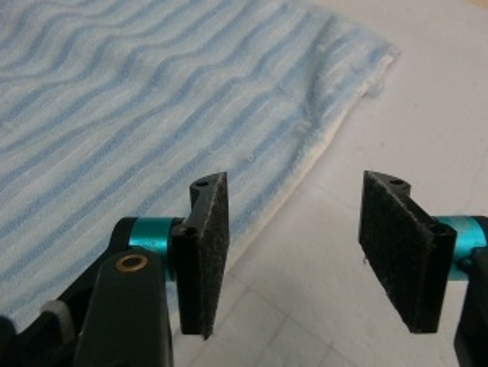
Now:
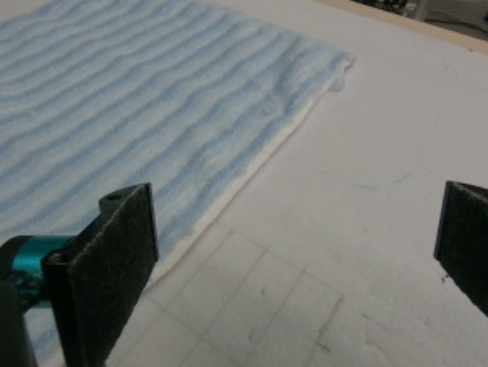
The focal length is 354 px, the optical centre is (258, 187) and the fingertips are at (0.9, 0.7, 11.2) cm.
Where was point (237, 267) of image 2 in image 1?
[253, 338]
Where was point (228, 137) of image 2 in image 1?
[248, 164]
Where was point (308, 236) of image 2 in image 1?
[337, 299]
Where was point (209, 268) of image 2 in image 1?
[221, 340]
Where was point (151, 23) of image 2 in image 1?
out of view
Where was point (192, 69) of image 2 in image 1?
[204, 67]
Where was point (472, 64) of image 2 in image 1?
out of view
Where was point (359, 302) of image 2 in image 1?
out of view
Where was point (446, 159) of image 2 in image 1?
out of view
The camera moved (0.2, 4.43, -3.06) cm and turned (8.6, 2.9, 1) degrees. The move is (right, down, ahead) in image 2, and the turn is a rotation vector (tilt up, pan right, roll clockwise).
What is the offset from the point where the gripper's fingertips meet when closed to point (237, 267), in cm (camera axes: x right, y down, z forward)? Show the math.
In image 1: (253, 338)
Lens distortion: small
Corrected for the turn = (253, 338) rotated by (-8.6, -2.9, -1) degrees = (237, 406)
Parallax in y = 406 - 267 = 139 px
Pixels from centre = 406 - 187 = 219 px
Depth = (focal length * move down - pixels from centre * move ahead) / parallax = (354 * 4.43 - 219 * (-3.06)) / 139 = (1568.22 - (-670.14)) / 139 = 2238.36 / 139 = 16.1 cm
Right of the camera = (x - centre x) * depth / focal length = (237 - 258) * 16.1 / 354 = -1.0 cm
Down from the camera = (y - centre y) * depth / focal length = (267 - 187) * 16.1 / 354 = 3.6 cm
From the fingertips = (right, down, depth) - fingertips = (-1.0, 3.6, 16.1) - (0.9, 0.7, 11.2) = (-1.9, 2.9, 4.9) cm
If I closed now, would that point be between the fingertips? no
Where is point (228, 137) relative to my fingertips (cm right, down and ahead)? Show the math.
In image 1: (248, 164)
Lens distortion: small
Corrected for the turn = (248, 164) rotated by (-8.6, -2.9, -1) degrees = (230, 218)
Parallax in y = 218 - 137 = 81 px
Pixels from centre = 218 - 187 = 31 px
Depth = (focal length * move down - pixels from centre * move ahead) / parallax = (354 * 4.43 - 31 * (-3.06)) / 81 = (1568.22 - (-94.86)) / 81 = 1663.08 / 81 = 20.5 cm
Right of the camera = (x - centre x) * depth / focal length = (228 - 258) * 20.5 / 354 = -1.7 cm
Down from the camera = (y - centre y) * depth / focal length = (137 - 187) * 20.5 / 354 = -2.9 cm
From the fingertips = (right, down, depth) - fingertips = (-1.7, -2.9, 20.5) - (0.9, 0.7, 11.2) = (-2.6, -3.6, 9.3) cm
If I closed now, would that point be between the fingertips? no
